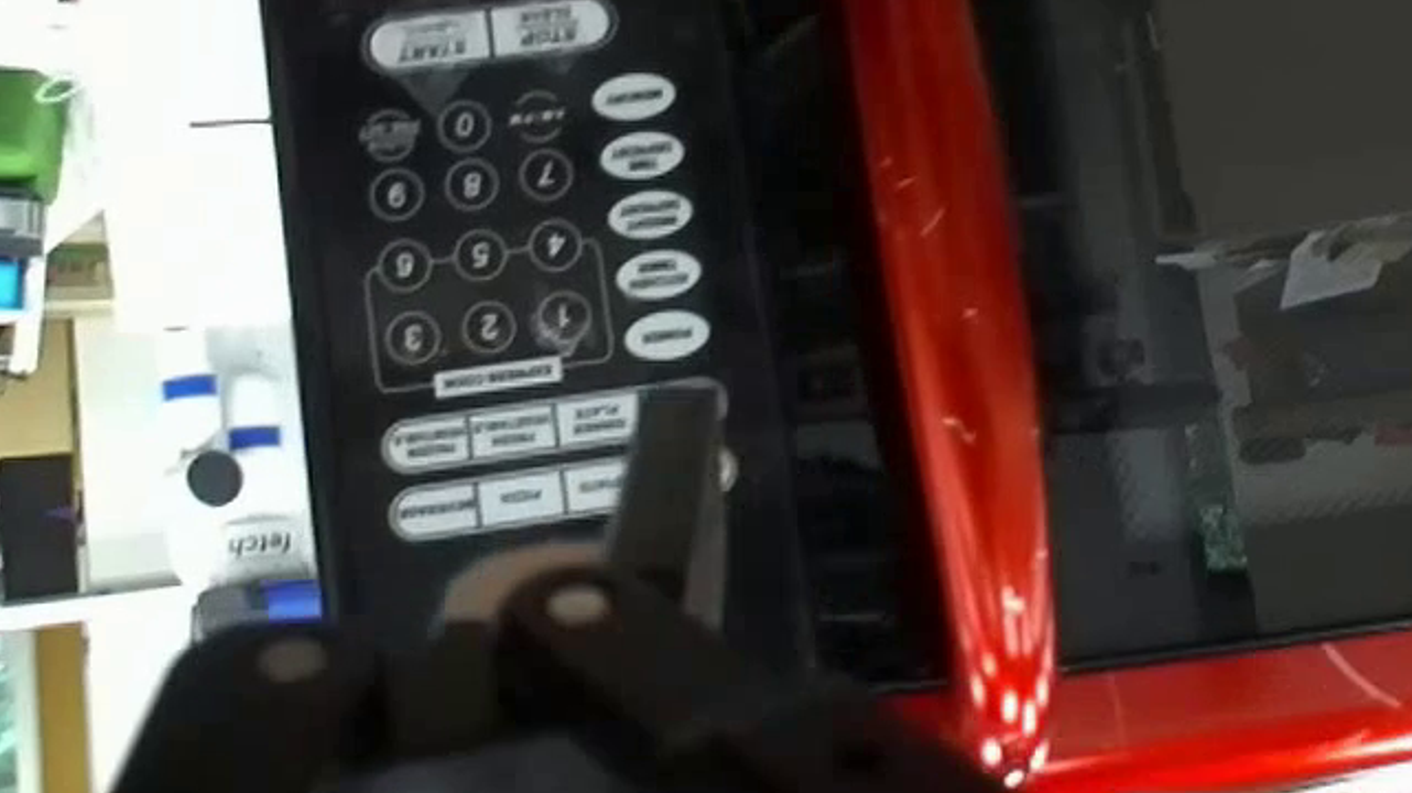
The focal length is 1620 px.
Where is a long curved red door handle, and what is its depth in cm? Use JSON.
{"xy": [941, 203], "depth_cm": 30.2}
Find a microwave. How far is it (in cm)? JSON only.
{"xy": [1166, 60], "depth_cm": 35.5}
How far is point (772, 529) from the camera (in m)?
0.331
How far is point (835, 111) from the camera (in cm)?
33.7
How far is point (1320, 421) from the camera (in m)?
0.349
